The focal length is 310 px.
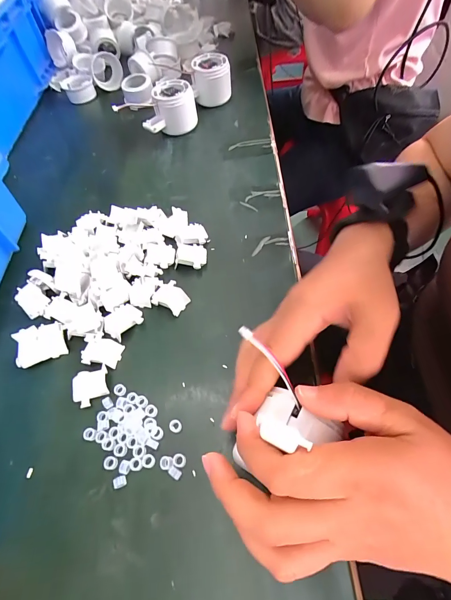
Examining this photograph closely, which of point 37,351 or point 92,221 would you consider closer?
point 37,351

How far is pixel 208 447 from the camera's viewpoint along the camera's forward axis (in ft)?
0.77

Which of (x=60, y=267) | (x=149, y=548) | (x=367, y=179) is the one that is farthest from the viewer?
(x=60, y=267)

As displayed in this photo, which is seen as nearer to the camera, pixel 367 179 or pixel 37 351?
pixel 367 179

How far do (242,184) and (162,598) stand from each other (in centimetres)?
38.1

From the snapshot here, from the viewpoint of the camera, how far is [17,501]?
9.00 inches

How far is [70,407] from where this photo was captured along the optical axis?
0.26 m

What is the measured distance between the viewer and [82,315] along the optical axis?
0.968ft

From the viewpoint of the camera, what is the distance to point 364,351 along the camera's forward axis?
19.5 centimetres

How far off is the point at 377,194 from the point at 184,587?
29.5cm

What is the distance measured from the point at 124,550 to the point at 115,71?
670 millimetres

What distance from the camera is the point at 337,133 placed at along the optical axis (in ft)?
2.29

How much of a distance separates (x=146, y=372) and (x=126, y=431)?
0.161 feet

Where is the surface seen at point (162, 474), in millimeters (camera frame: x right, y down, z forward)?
(-45, 125, 225)

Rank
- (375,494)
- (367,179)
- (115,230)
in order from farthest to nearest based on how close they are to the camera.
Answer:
1. (115,230)
2. (367,179)
3. (375,494)

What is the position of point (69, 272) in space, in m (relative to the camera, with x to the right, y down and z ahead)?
(-0.159, -0.028, 0.318)

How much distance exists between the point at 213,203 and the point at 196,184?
0.130 feet

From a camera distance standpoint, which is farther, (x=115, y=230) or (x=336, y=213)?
(x=336, y=213)

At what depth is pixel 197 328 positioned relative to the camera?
0.939 ft

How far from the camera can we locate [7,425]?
25.8 centimetres

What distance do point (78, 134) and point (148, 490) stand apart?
1.654 feet

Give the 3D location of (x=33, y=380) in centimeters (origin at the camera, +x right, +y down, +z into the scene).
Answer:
(-16.8, 7.0, 27.4)

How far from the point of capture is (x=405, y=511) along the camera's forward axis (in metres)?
0.15
